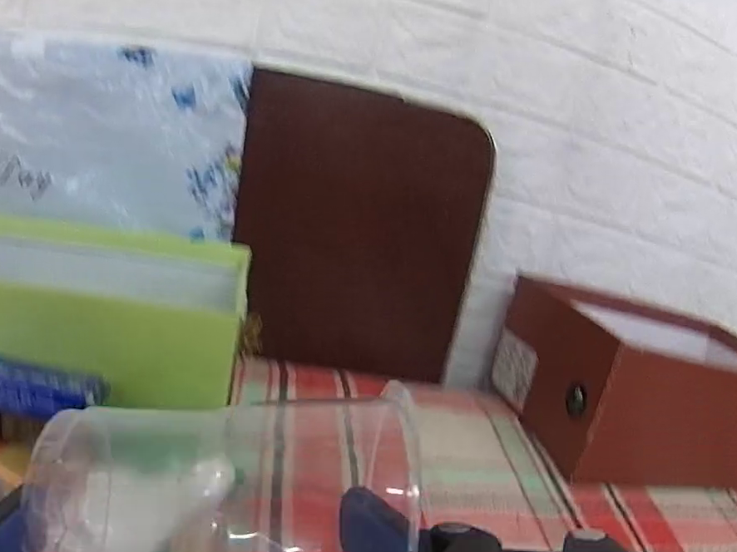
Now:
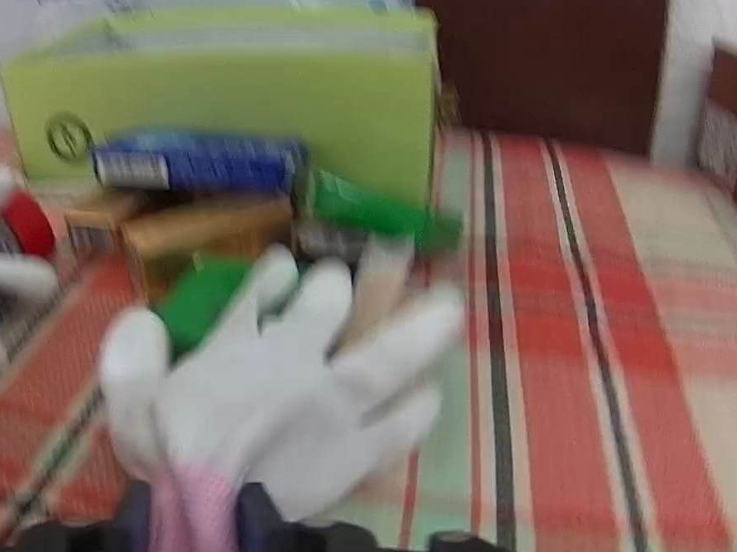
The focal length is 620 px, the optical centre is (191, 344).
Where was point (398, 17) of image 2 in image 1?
[215, 247]
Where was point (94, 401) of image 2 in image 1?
out of view
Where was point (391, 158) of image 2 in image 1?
[189, 401]
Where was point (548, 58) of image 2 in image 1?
[353, 292]
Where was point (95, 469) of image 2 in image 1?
out of view
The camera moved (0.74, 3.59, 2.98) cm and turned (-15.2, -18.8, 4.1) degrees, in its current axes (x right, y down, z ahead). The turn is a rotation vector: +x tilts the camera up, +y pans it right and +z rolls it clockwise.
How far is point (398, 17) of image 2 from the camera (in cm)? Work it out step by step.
Same point in image 1: (215, 247)
Lens distortion: too large to triangulate
Estimated depth ≈ 39.4 cm
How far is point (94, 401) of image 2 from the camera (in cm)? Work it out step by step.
Same point in image 1: out of view, so can't triangulate
Estimated depth ≈ 23.9 cm
